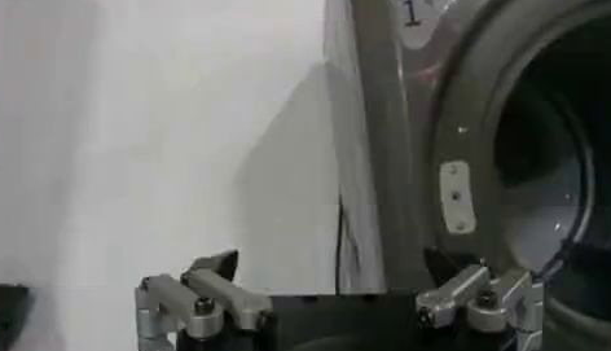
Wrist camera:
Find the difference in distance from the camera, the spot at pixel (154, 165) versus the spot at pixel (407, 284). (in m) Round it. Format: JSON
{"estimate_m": 0.8}
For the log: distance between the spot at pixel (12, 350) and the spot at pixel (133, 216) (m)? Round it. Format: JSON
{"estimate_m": 0.5}
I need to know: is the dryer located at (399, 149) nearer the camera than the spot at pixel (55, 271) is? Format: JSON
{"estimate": true}
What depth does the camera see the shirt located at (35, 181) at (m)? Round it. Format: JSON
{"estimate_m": null}
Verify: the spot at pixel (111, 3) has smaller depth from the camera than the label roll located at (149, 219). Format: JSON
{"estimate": null}
